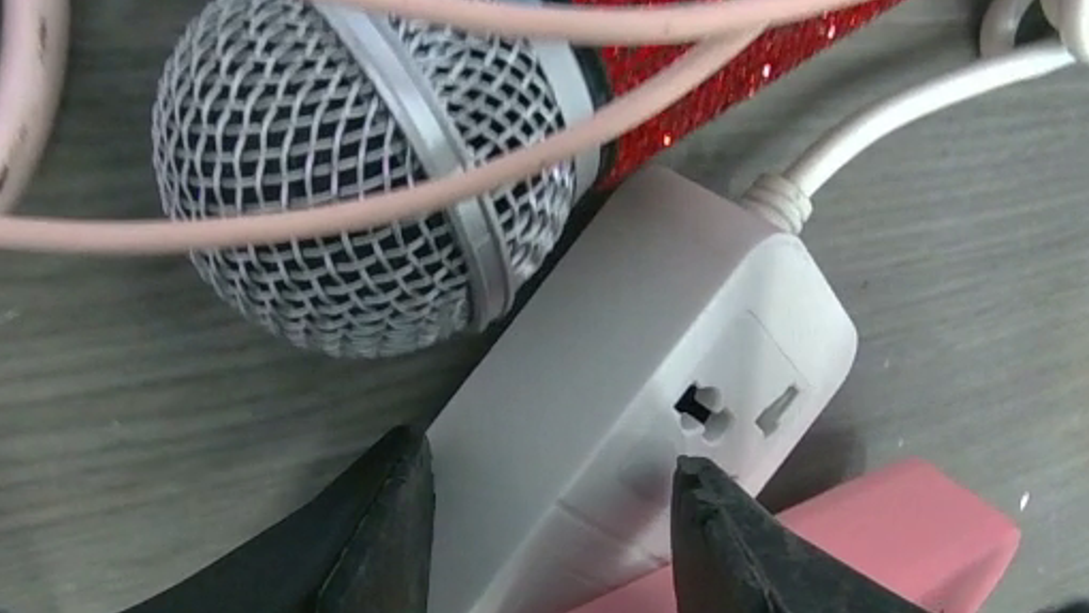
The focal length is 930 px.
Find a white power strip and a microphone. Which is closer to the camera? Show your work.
White power strip: pixel (673, 353), depth ≈ 13.8 cm
Microphone: pixel (327, 105), depth ≈ 9.7 cm
Compare the depths: 9.7 < 13.8
Closer: microphone
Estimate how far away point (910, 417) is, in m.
0.239
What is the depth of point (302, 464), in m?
0.157
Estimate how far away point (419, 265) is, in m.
0.107
